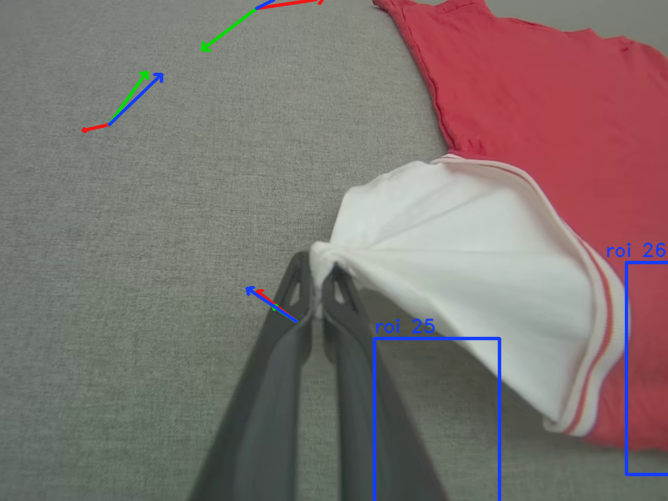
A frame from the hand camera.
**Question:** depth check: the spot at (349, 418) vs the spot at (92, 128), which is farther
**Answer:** the spot at (92, 128)

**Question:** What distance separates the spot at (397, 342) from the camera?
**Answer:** 15.9 cm

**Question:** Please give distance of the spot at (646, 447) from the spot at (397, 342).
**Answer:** 12.1 cm

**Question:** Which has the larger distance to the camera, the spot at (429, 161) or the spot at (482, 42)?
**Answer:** the spot at (482, 42)

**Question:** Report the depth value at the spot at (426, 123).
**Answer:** 23.5 cm

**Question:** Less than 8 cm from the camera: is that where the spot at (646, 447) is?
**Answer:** no

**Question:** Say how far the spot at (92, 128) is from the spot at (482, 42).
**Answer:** 33.3 cm

